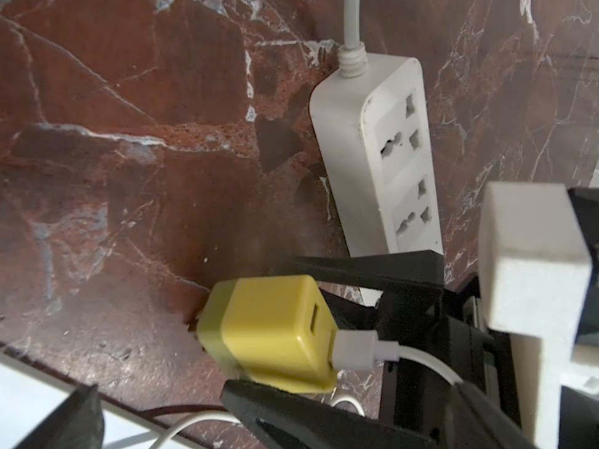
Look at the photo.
the power strip at (368, 110) left/right of gripper = right
fingers-to-power strip at (368, 110) vertical offset, tool frame = 29 millimeters up
the power strip at (368, 110) approach-axis distance ahead of gripper = 108 millimeters
remaining end effector advance to the yellow adapter = 50 millimeters
end effector lateral offset to the yellow adapter = 3 millimeters to the left
